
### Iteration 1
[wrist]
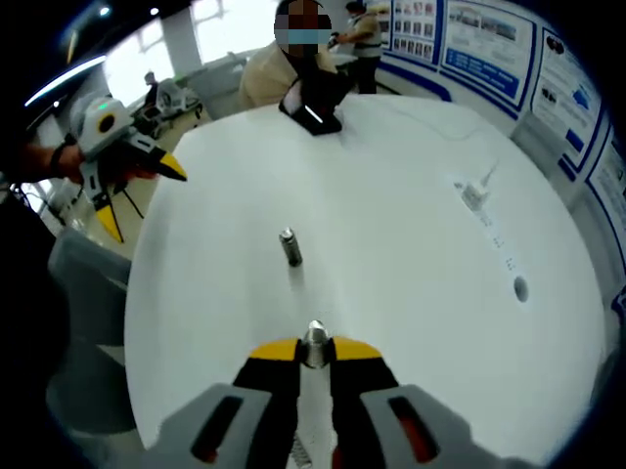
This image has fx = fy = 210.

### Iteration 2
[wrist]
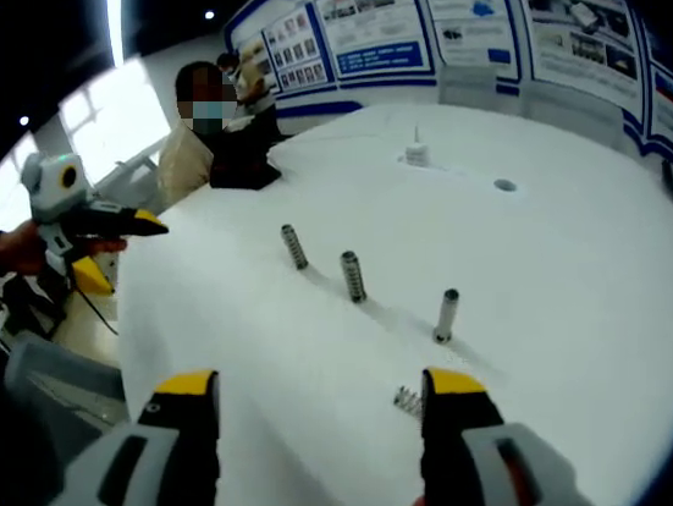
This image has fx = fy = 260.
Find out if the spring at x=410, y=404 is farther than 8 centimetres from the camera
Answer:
Yep.
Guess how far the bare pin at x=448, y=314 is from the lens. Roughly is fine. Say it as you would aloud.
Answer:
Seventeen centimetres.
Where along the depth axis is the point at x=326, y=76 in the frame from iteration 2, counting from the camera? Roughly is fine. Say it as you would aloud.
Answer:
Two hundred forty-three centimetres.
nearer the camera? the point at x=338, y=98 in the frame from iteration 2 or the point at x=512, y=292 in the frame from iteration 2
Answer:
The point at x=512, y=292 in the frame from iteration 2.
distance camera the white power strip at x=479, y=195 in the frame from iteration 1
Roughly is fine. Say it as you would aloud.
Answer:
Twenty-four centimetres.
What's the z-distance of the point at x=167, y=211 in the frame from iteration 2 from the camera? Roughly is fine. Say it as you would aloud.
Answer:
Sixty centimetres.
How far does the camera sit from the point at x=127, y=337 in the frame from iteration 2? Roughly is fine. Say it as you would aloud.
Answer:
Twenty-seven centimetres.
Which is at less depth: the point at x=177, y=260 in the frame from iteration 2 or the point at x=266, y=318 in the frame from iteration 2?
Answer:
The point at x=266, y=318 in the frame from iteration 2.
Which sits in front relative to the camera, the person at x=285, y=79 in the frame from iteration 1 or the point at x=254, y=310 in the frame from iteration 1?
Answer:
The point at x=254, y=310 in the frame from iteration 1.
